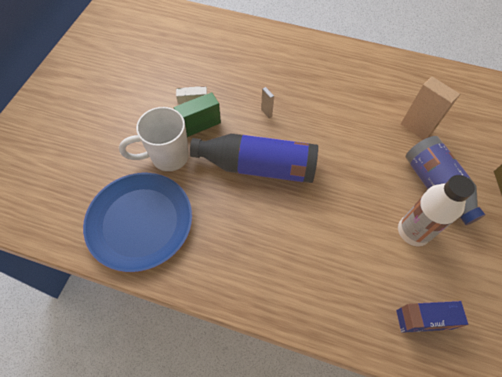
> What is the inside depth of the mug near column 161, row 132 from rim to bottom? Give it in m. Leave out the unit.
0.078
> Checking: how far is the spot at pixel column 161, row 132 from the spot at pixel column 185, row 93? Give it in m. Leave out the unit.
0.094
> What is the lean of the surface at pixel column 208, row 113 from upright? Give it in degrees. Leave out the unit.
0
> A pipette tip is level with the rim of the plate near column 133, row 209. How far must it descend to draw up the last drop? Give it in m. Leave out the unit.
0.011
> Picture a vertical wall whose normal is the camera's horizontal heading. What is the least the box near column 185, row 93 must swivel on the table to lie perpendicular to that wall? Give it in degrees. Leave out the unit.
83
